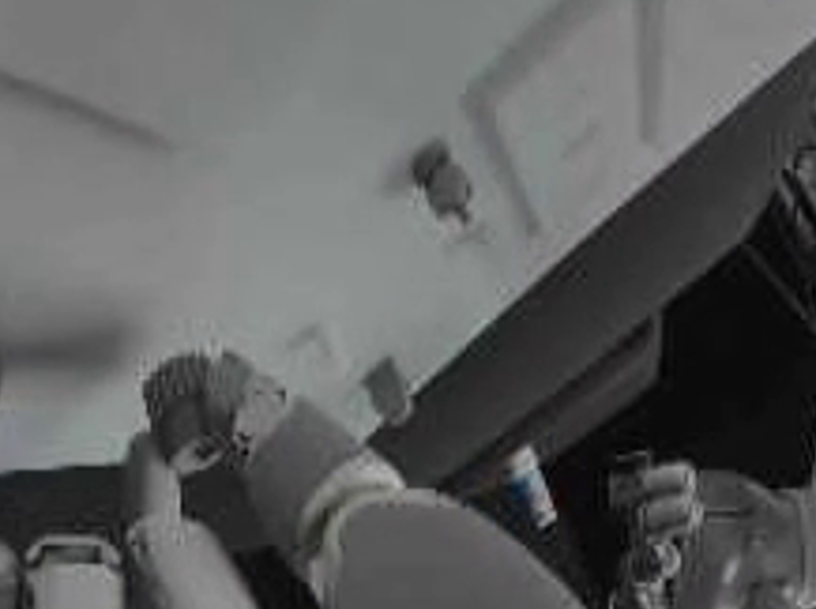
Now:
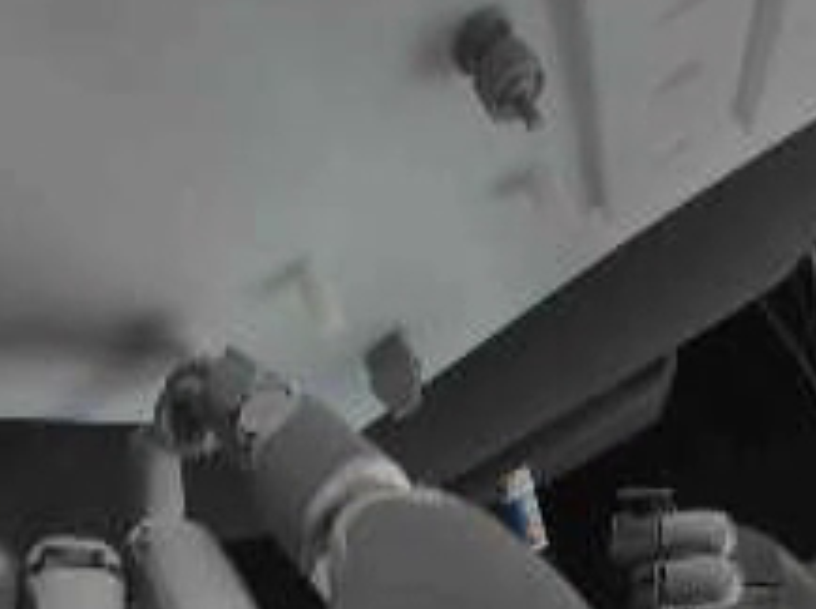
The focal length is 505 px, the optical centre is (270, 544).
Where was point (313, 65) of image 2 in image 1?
[317, 210]
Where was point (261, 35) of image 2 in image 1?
[284, 202]
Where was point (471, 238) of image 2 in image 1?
[438, 283]
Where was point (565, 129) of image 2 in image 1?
[499, 197]
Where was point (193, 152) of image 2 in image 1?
[241, 275]
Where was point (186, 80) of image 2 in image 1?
[238, 236]
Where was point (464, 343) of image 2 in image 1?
[444, 356]
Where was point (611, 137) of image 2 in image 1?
[535, 193]
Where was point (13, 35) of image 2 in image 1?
[138, 229]
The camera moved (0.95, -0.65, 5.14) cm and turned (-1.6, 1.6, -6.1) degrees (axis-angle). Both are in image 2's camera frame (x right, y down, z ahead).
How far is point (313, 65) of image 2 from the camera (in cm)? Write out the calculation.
Same point in image 1: (317, 210)
Lens distortion: too large to triangulate
Depth by eye ≈ 7.7 cm
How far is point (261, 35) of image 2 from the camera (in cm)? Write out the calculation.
Same point in image 1: (284, 202)
Lens distortion: too large to triangulate
Depth by eye ≈ 6.8 cm
